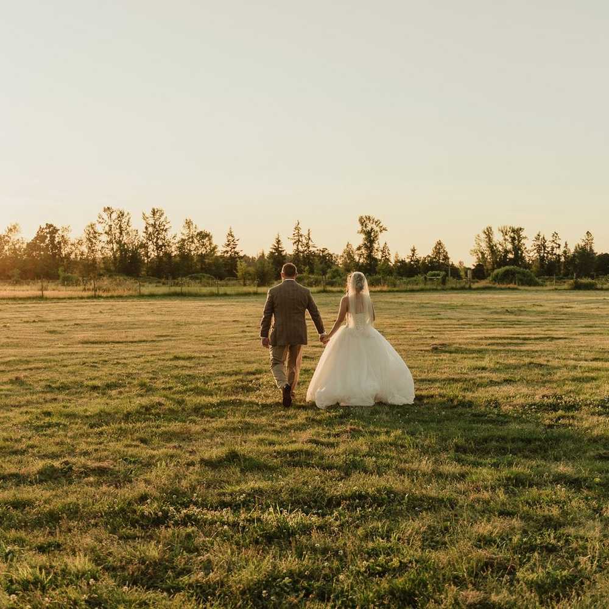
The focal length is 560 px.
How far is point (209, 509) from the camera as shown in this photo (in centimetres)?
504

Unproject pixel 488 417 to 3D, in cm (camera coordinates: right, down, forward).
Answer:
(269, 165, 821)

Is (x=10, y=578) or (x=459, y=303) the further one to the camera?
(x=459, y=303)

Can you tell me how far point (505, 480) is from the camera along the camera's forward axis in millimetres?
5582

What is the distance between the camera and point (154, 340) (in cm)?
1856

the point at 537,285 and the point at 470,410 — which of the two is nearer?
the point at 470,410

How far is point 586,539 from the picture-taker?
4.36 meters

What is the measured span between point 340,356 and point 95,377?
5596 mm

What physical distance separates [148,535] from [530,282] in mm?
82199

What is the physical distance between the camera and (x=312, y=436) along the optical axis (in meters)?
7.32

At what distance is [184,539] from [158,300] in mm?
39710

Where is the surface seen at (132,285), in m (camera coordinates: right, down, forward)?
(-16.03, -1.79, 52.34)

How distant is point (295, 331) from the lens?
9.88m

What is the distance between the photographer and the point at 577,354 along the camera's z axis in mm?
14234

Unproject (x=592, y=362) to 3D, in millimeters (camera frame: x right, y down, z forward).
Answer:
(6715, 1340, 13078)

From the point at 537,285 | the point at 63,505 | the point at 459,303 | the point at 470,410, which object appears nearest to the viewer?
the point at 63,505

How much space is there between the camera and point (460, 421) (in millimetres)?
7988

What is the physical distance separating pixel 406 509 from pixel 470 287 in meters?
61.5

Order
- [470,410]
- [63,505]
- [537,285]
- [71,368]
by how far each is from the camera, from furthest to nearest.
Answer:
[537,285] → [71,368] → [470,410] → [63,505]

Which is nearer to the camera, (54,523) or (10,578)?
(10,578)

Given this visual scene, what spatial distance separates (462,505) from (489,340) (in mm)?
12935

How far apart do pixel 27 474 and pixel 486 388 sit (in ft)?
24.9

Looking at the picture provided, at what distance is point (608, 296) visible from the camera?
46.7 meters
